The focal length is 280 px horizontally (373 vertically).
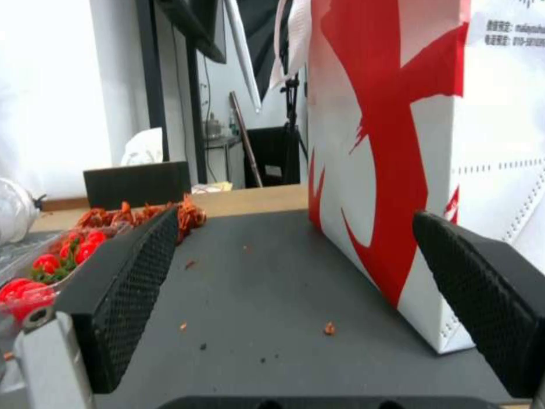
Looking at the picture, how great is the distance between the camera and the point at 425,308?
0.205 meters

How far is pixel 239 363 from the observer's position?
0.211 m

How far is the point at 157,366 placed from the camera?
214mm

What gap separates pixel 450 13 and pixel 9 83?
0.960 m

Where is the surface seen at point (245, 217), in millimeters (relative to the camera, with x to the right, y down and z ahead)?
(-50, 18, 531)

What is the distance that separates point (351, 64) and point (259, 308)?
193mm

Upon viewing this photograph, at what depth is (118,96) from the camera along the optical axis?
2.732 ft

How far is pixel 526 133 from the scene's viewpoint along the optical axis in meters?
0.189

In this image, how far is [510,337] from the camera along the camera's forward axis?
2.97 inches

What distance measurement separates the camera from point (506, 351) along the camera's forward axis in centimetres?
7.7

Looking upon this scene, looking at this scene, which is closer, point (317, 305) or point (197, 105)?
point (317, 305)

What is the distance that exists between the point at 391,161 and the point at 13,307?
0.346m

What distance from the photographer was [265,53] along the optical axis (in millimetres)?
1264

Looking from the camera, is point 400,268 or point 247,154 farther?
point 247,154

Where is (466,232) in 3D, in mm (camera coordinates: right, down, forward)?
(68, 7, 98)

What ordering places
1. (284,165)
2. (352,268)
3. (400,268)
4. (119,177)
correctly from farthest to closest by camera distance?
(284,165) → (119,177) → (352,268) → (400,268)

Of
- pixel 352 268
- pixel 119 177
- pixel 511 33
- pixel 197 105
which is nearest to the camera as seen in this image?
pixel 511 33

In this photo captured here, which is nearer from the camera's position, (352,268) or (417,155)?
(417,155)

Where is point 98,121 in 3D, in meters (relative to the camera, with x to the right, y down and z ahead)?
(-0.455, -0.163, 0.731)

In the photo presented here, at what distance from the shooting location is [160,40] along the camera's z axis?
0.977 metres

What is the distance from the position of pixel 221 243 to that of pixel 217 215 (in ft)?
0.488

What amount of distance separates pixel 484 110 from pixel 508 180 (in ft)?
0.140

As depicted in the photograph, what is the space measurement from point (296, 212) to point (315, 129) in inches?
7.31
